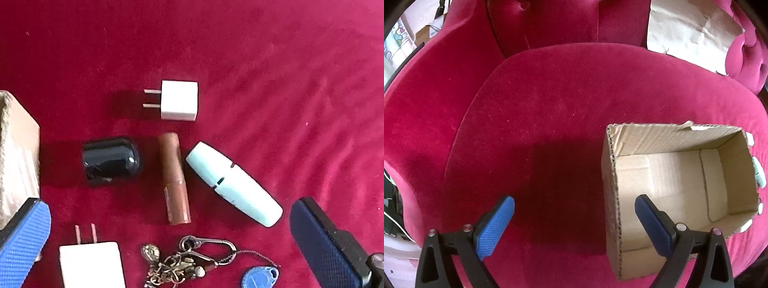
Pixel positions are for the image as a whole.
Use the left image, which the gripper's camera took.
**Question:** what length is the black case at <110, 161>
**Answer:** Probably 4.2cm.

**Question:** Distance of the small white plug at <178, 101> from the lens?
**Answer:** That's 23.3cm.

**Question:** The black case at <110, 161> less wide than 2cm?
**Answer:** No.

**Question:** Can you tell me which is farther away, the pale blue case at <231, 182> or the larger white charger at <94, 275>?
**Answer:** Probably the pale blue case.

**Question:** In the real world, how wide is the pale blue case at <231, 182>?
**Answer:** Close to 2.6cm.

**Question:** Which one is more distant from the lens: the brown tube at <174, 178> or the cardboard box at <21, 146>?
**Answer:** The more distant is the brown tube.

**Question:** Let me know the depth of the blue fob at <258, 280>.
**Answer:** Looks like 20.1cm.

